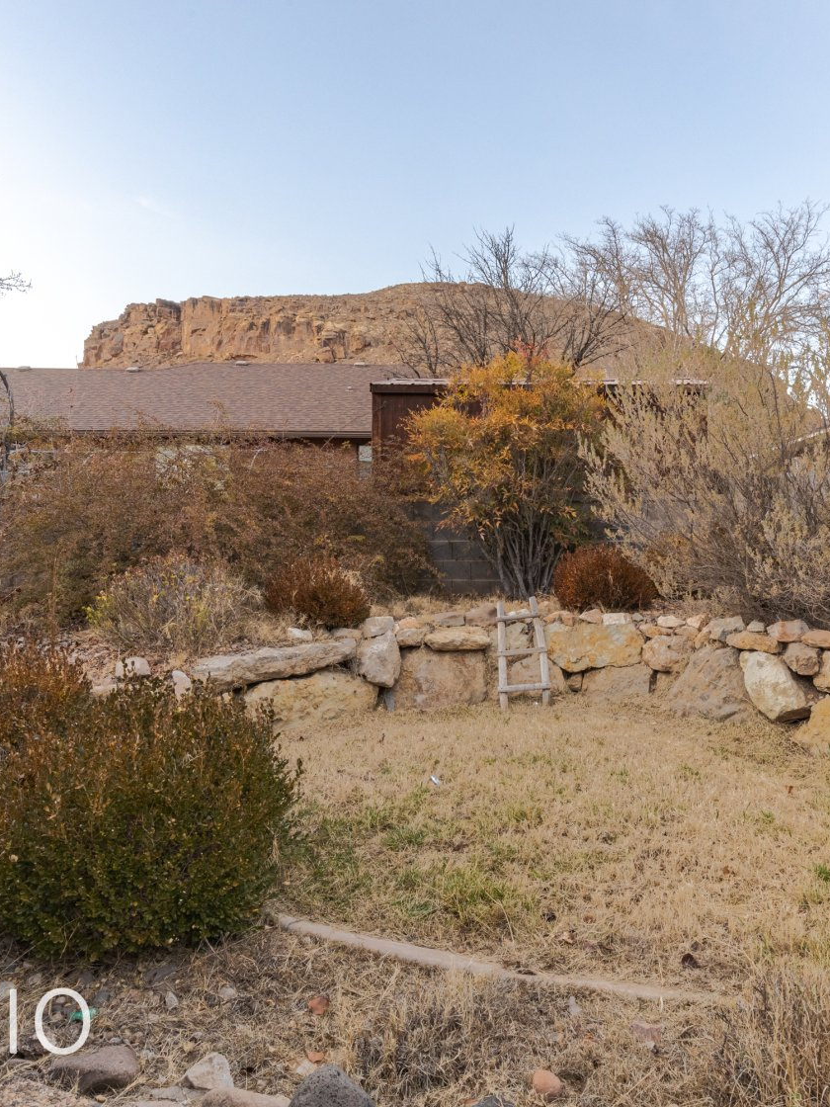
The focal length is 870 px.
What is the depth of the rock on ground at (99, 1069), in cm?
231.1
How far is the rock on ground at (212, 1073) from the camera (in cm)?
233.8
